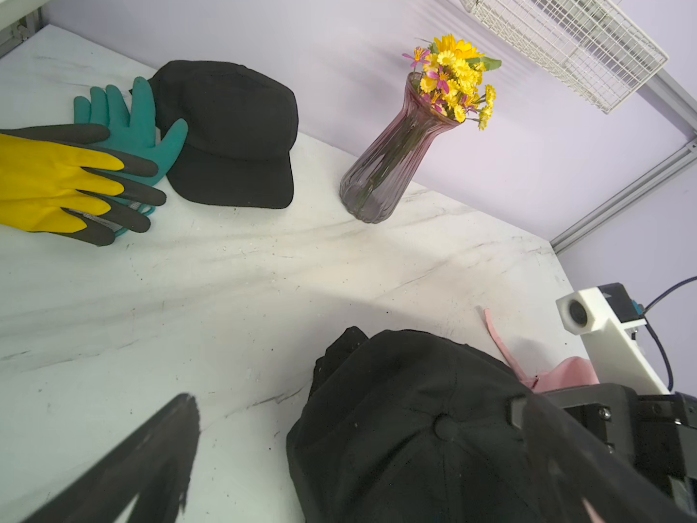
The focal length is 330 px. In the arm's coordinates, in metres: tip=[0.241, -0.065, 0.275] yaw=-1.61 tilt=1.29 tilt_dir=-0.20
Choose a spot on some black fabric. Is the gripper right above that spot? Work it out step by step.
Black fabric: pixel (237, 107)
Spot straight below the gripper: (202, 513)
Offset right in the picture ≈ -0.099 m, after correcting for the viewing angle (in raw pixels, the point is right of the landing spot)
Offset up in the picture ≈ 0.385 m
Picture right, in the arm's axes = (cos(yaw), sin(yaw)) = (cos(-1.61), sin(-1.61)) = (-0.039, -0.999)
Picture up, in the arm's axes = (-sin(yaw), cos(yaw)) = (0.999, -0.039)
Move = offset right × picture right + offset up × picture up = -0.099 × (-0.039, -0.999) + 0.385 × (0.999, -0.039) = (0.388, 0.084) m
Target = tip + move = (0.241, -0.065) + (0.388, 0.084) = (0.629, 0.019) m
Length of the move = √(0.388² + 0.084²) = 0.397 m
Lined up (within 0.02 m)? 0.397 ≥ 0.02, so no
